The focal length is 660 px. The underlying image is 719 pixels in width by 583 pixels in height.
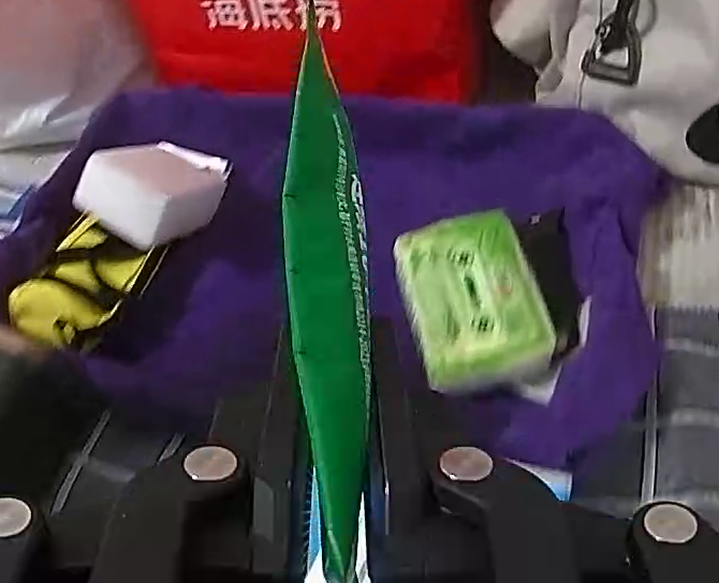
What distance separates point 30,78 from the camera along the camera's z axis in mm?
407

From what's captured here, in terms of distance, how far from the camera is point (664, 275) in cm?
32.2

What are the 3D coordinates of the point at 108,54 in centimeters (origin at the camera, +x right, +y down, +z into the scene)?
(-18.5, -16.9, 43.7)

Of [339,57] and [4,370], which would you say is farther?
[339,57]

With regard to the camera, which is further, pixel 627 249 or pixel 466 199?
pixel 466 199

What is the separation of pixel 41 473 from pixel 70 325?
7.7 centimetres

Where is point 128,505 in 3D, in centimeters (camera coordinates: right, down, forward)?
(-2.7, 2.7, 7.4)

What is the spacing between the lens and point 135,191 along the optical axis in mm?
303

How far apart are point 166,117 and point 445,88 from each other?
189 mm

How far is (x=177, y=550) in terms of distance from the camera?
69mm

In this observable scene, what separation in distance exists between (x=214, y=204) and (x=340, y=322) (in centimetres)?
29.0

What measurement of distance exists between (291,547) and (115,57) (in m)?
0.451

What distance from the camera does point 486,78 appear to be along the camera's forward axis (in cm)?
42.4

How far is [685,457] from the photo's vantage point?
25.4 centimetres

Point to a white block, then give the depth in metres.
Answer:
(153, 189), 0.304 metres

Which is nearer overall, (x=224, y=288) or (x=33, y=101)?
(x=224, y=288)

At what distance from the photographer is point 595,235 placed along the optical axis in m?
0.311

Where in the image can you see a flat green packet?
(325,232)

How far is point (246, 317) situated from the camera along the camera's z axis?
1.111ft
